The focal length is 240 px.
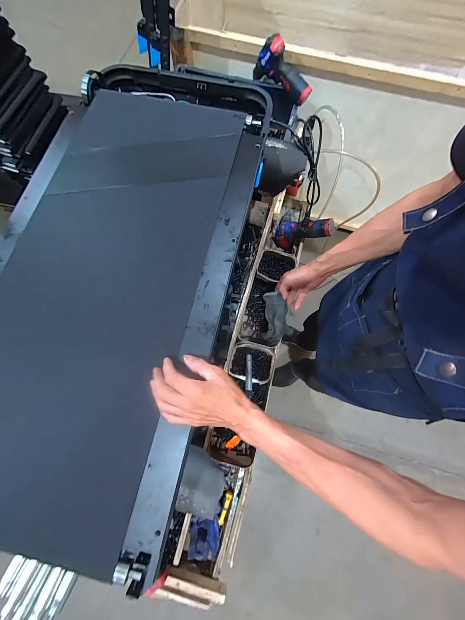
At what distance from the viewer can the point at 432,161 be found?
0.950 m

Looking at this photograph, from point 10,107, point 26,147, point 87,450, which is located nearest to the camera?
point 87,450

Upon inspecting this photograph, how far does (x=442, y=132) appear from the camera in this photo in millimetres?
849

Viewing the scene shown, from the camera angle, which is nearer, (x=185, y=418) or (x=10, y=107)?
(x=185, y=418)

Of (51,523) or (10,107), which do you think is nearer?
(51,523)

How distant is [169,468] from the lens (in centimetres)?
38.9

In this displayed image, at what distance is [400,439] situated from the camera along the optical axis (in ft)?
3.826

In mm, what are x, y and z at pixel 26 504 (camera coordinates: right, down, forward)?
(-388, 366, 451)

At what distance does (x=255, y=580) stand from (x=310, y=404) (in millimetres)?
818

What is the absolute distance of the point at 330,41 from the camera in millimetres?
1113

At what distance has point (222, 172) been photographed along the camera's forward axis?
1.771 feet

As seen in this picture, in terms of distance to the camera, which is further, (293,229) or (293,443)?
(293,229)

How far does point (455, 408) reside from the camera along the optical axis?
221 mm

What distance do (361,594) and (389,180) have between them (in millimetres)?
1952

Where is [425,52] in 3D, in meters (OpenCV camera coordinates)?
(0.893, -1.190, 1.106)

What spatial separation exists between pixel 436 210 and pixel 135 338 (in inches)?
29.14

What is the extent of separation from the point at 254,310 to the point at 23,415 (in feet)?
2.172

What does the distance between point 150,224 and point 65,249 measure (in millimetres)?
234

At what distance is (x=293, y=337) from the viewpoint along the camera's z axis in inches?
50.91

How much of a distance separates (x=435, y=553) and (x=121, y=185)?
732 millimetres

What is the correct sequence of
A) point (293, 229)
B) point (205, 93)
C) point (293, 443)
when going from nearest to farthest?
point (293, 443) → point (205, 93) → point (293, 229)

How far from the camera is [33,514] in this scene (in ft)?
1.428

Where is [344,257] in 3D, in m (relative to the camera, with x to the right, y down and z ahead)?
(0.237, -0.111, 0.507)
